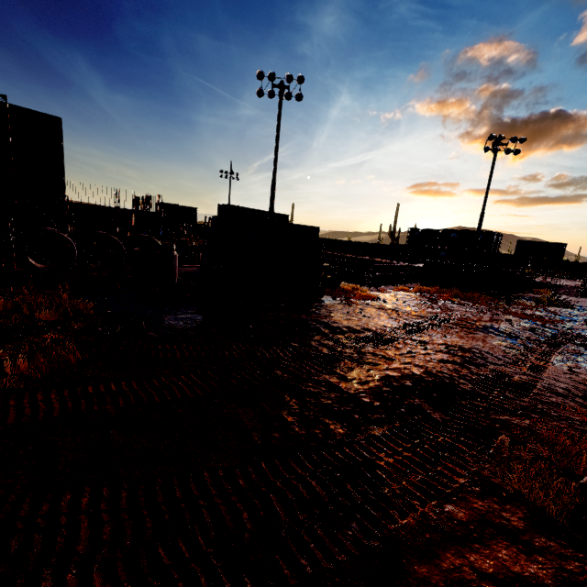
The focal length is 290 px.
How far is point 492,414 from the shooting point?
4.53 meters

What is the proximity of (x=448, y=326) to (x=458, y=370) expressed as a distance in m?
4.28

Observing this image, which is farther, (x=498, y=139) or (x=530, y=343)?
(x=498, y=139)

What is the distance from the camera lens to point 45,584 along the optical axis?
6.34 ft

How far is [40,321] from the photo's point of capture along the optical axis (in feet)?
21.4

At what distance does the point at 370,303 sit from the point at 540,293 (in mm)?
16593

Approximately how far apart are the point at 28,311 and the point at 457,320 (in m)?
12.2

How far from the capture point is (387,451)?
353cm

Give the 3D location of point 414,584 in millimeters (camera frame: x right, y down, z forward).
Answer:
(933, 2252, 2270)

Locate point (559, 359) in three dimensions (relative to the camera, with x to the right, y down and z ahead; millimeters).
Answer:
(7032, 1755, 7746)

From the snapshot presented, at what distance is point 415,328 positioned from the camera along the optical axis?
8477 mm

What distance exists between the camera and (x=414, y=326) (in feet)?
28.3

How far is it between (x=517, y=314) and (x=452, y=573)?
13172 mm

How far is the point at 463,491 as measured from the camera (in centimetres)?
320

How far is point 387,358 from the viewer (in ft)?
20.4

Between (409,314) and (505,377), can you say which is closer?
(505,377)

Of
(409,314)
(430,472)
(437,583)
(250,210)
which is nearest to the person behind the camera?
(437,583)

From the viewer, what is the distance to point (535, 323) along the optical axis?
11758 mm

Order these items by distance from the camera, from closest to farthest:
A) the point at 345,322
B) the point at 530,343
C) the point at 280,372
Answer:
the point at 280,372 < the point at 345,322 < the point at 530,343

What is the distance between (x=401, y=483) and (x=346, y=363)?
2790 millimetres

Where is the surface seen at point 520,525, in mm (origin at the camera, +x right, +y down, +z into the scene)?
(2192, 2236, 2834)

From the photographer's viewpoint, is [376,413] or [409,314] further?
[409,314]

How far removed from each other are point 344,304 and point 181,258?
24.4 m
